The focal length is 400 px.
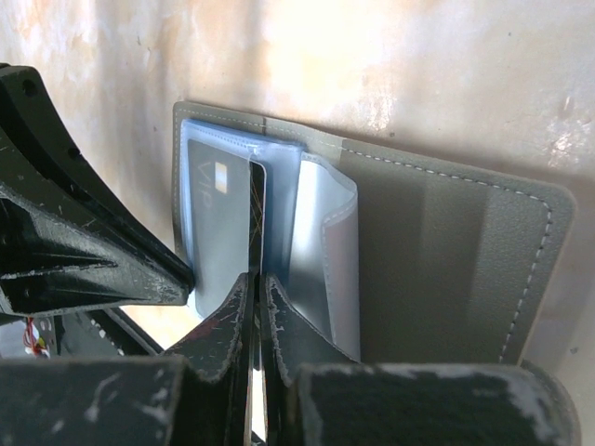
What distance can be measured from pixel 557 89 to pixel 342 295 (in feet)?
0.255

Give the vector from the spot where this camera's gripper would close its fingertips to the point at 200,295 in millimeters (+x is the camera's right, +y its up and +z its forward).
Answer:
(-32, -13, 40)

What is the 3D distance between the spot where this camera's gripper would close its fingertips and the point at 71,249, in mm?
87

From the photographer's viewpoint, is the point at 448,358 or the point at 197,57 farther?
the point at 197,57

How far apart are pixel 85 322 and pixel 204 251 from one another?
9.03 inches

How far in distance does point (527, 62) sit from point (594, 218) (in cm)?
3.8

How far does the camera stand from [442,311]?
0.117 m

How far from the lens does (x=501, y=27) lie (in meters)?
0.096

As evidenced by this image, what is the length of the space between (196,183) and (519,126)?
0.397 feet

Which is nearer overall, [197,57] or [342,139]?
[342,139]

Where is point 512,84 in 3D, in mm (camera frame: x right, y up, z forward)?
(50, 32, 97)

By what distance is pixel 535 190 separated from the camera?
98 millimetres

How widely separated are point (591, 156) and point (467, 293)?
0.142 feet

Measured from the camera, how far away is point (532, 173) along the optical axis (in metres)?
0.097

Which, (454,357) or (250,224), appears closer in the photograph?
(454,357)

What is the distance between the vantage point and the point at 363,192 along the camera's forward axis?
128 millimetres

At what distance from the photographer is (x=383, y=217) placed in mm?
125

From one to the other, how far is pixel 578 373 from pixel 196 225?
14.2cm

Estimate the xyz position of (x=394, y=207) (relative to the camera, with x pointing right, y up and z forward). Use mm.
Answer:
(29, 5, 122)

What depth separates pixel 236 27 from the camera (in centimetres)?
15.4

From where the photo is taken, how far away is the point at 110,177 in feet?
0.837

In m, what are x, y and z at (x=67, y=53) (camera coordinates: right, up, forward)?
(-0.161, 0.119, 0.269)

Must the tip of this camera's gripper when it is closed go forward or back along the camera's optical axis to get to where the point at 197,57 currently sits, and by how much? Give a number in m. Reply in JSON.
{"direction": "forward", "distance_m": 0.025}

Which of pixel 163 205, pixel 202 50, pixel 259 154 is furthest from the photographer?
pixel 163 205

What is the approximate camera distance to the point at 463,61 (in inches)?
4.05

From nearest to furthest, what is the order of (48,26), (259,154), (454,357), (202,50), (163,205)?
(454,357), (259,154), (202,50), (163,205), (48,26)

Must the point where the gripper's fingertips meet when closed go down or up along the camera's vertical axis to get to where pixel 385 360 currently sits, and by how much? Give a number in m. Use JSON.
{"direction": "down", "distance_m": 0.024}
